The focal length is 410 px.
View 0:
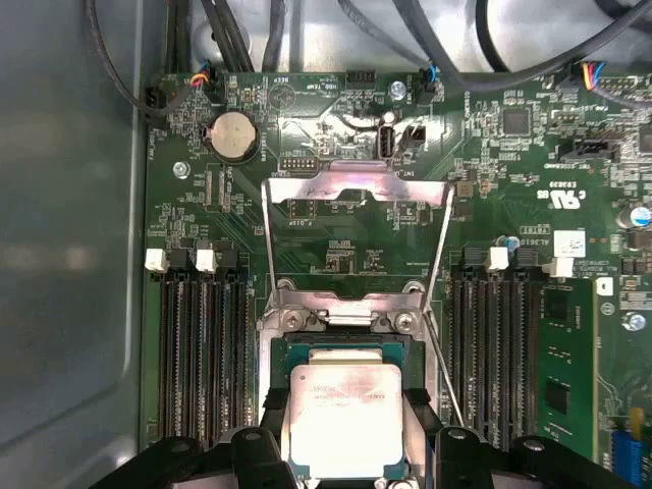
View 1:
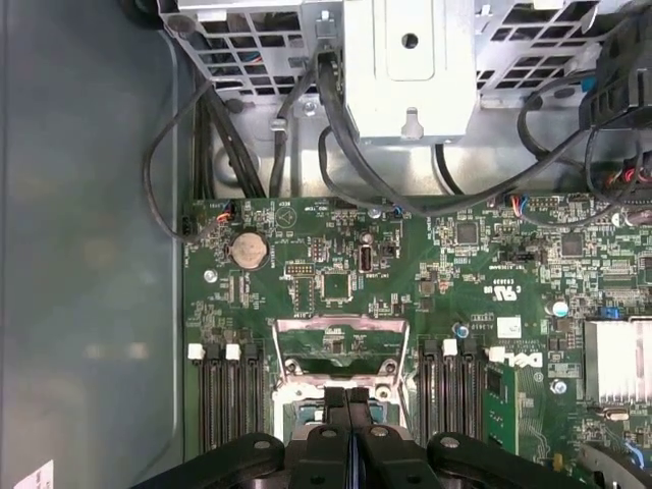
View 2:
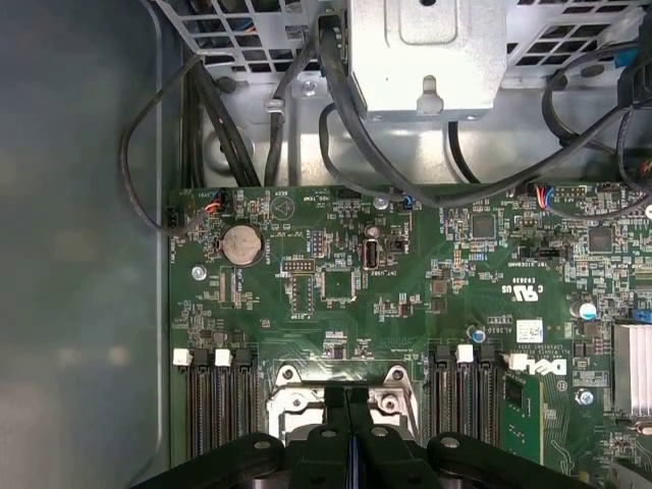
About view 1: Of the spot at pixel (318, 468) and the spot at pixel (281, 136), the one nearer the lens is the spot at pixel (318, 468).
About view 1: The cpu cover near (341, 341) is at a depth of 0.228 m.
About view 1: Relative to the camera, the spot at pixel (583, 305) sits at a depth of 0.222 m.
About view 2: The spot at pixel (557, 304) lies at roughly 0.202 m from the camera.
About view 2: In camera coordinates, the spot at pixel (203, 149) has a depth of 0.227 m.
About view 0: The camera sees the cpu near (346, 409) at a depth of 0.154 m.
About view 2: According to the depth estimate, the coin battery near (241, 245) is 0.204 m from the camera.
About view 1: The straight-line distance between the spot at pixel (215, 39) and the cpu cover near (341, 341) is 0.165 m.
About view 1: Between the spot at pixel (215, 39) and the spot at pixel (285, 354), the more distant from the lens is the spot at pixel (285, 354).
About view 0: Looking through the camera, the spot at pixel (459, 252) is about 0.173 m away.
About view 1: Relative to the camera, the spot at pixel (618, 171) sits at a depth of 0.221 m.
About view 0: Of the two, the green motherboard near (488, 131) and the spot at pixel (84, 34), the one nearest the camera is the spot at pixel (84, 34).
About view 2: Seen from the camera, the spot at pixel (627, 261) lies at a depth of 0.200 m.
